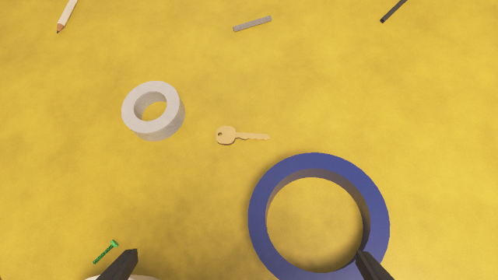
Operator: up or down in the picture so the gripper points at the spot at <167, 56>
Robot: up
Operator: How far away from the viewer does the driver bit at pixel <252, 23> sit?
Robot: about 34.0 centimetres
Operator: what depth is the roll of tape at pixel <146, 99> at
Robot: about 30.8 centimetres
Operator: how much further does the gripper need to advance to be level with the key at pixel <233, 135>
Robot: about 14.8 centimetres
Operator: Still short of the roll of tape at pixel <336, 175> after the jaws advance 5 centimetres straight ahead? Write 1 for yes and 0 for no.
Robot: 1
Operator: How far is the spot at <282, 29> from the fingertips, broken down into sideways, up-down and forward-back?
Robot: 3.7 centimetres to the right, 12.8 centimetres up, 22.2 centimetres forward
